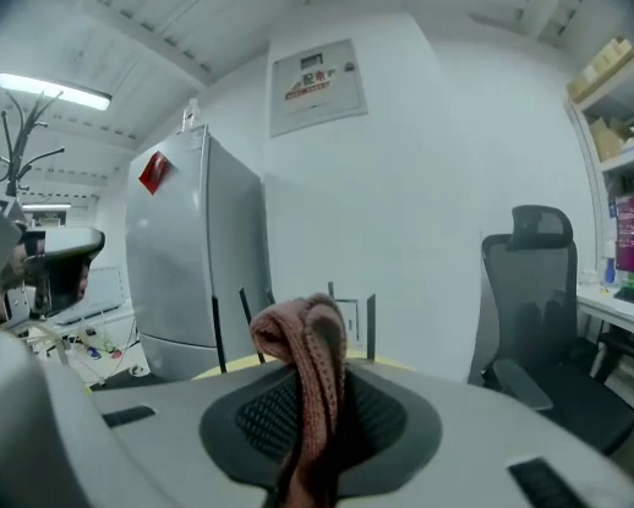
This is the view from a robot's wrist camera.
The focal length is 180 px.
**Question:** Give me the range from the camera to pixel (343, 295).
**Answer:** 74.1cm

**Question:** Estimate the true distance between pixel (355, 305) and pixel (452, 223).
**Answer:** 49.5cm

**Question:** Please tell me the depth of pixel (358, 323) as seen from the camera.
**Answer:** 70.2cm

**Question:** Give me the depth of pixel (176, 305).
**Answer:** 60.5cm

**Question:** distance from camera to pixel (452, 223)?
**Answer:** 59.3cm

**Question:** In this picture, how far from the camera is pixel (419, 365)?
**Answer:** 64.1cm

